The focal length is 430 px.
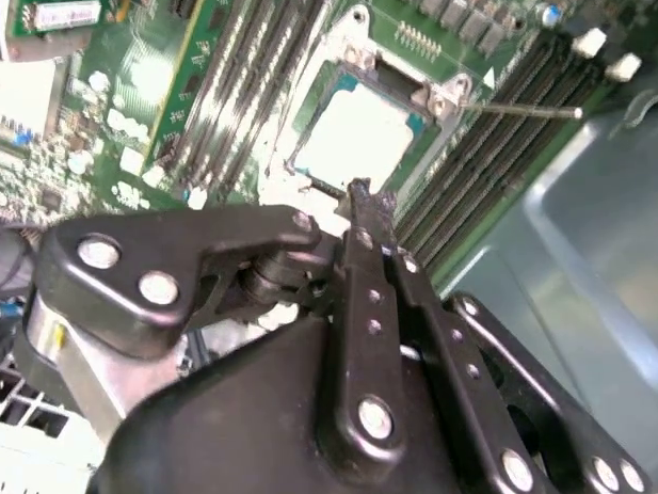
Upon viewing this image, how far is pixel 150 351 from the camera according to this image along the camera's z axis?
6.8 centimetres

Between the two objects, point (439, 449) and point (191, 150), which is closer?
point (439, 449)

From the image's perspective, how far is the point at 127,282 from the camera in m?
0.066

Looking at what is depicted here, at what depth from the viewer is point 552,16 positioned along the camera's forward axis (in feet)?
0.564

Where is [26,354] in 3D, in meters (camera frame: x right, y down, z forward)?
(-0.055, 0.020, 0.076)

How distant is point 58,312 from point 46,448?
221 millimetres

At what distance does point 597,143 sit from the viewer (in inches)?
7.76

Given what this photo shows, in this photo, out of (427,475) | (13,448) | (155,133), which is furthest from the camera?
(13,448)

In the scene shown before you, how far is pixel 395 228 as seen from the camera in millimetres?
236

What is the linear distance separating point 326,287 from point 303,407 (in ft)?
0.159

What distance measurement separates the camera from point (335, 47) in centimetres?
18.5

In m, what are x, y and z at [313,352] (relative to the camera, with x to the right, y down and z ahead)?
(-0.003, 0.019, 0.078)

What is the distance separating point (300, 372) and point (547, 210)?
18.1 cm

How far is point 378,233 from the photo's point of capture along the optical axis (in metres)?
0.139

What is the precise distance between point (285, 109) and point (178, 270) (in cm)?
14.3

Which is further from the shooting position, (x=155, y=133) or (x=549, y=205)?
(x=549, y=205)

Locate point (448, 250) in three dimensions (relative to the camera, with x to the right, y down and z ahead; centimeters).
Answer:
(6.8, 0.2, 24.3)

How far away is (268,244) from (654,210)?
0.147 metres

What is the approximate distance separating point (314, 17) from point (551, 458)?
17.7 centimetres

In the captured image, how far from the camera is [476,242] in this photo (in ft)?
0.787

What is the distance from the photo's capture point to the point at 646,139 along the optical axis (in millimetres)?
173

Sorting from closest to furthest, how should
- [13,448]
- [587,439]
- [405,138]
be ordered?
[587,439] → [405,138] → [13,448]
